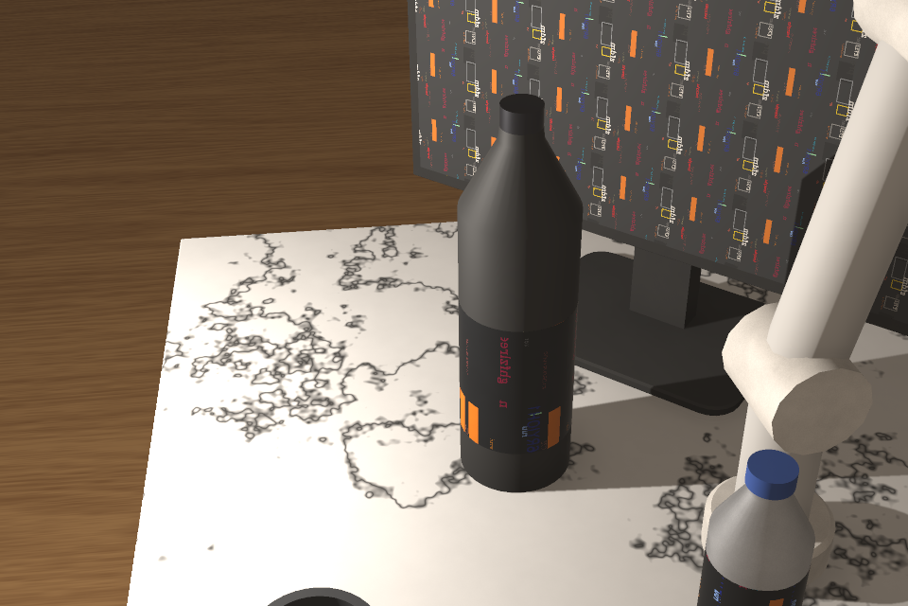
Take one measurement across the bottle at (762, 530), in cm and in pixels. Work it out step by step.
Actual span ~ 6.3 cm
Endpoints: (708, 523), (814, 538)
Span in the image = sqrt((814 - 708)**2 + (538 - 523)**2) = 107 px
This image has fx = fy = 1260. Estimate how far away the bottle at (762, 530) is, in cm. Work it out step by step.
Depth = focal length * actual span / span in the image = 1260 * 6.3 / 107 = 74.2 cm
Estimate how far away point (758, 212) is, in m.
1.017
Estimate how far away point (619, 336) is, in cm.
112.5
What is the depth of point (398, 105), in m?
2.892
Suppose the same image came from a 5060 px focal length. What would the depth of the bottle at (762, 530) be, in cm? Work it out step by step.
Depth = focal length * actual span / span in the image = 5060 * 6.3 / 107 = 297.9 cm
